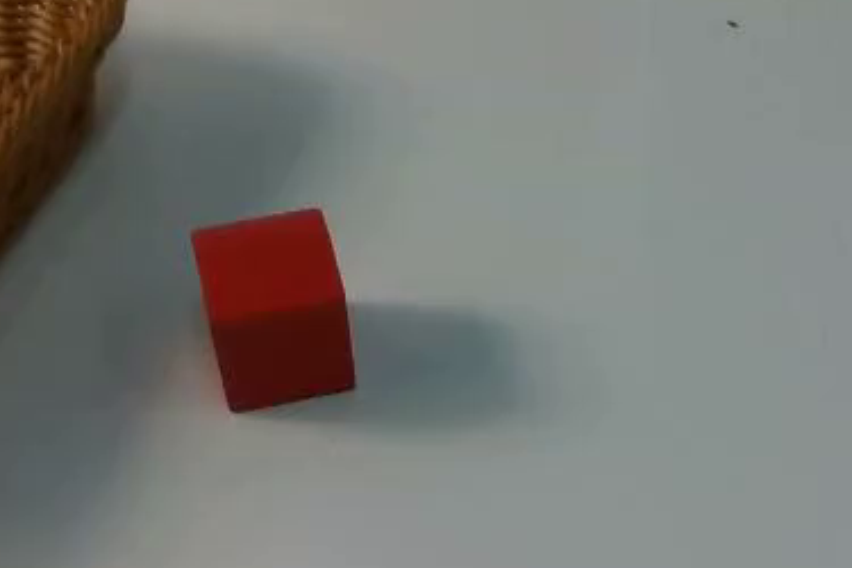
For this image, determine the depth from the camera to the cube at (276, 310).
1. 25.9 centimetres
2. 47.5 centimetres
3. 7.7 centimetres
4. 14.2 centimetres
2.
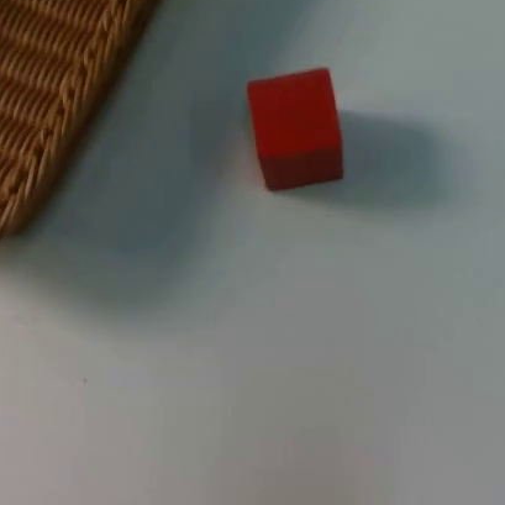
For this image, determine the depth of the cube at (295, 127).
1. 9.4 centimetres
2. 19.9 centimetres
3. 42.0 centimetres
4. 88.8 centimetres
3.
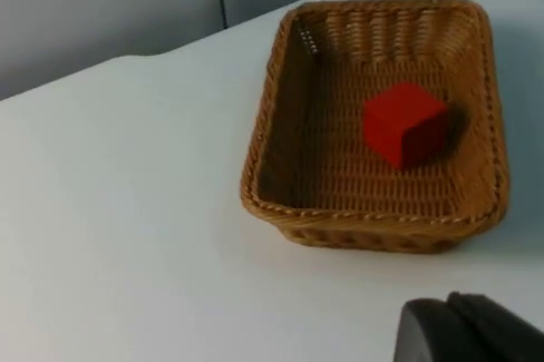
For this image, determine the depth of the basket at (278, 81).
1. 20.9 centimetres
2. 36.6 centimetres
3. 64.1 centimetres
3.
